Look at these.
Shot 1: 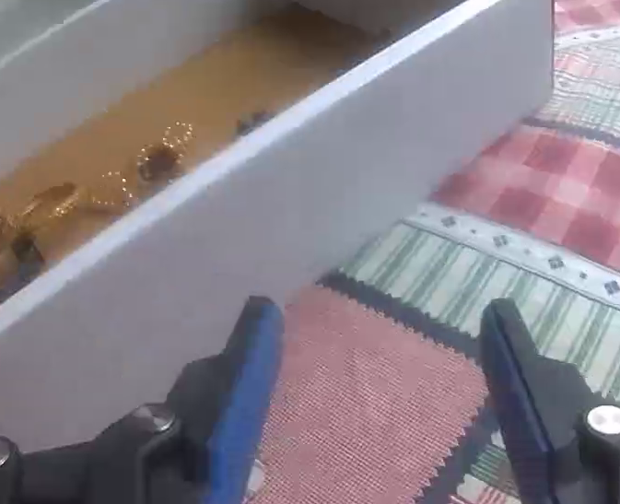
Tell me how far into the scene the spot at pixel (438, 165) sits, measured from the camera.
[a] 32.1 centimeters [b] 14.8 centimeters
[a]
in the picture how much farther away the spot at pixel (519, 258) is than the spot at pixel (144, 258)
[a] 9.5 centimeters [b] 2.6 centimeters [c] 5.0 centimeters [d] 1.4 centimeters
[c]
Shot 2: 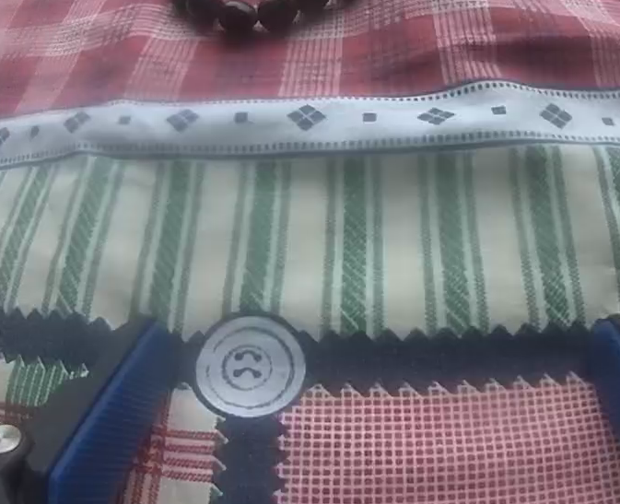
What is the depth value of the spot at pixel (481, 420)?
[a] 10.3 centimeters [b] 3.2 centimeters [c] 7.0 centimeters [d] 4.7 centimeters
[a]
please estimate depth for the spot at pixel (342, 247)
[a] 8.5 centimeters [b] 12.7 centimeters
[b]
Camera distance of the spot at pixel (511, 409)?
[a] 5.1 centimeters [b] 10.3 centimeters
[b]
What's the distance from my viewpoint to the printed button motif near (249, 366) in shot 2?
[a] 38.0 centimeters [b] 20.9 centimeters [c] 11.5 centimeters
[c]
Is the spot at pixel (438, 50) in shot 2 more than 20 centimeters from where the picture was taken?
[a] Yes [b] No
[b]
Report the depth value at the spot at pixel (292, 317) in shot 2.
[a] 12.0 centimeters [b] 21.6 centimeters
[a]
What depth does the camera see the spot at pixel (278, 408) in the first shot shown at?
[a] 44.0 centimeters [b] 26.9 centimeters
[b]
